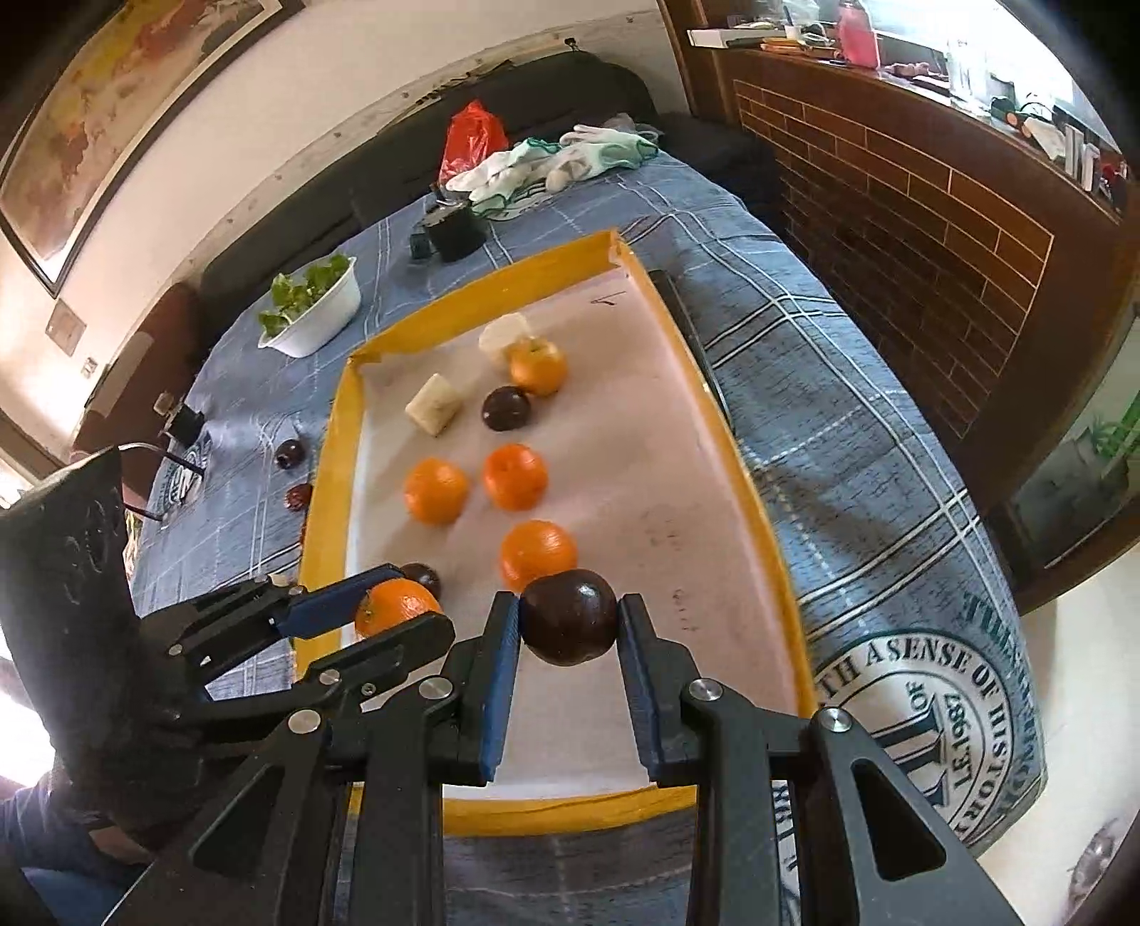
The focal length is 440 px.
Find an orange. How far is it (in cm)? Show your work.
Position in the image: (536, 548)
Edge pixels: (500, 567), (570, 534)
Span in the image = sqrt((570 - 500)**2 + (567 - 534)**2) = 77 px
Real span ~ 3.5 cm
Depth = focal length * real span / span in the image = 440 * 3.5 / 77 = 20.0 cm
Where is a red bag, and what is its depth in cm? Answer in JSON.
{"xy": [477, 133], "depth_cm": 78.8}
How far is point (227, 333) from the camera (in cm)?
65.3
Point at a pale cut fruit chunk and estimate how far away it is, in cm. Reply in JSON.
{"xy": [437, 399], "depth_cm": 26.8}
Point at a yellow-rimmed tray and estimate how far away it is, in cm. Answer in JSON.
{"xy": [650, 486], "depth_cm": 21.1}
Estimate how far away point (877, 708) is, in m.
0.13
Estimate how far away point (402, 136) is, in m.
1.05
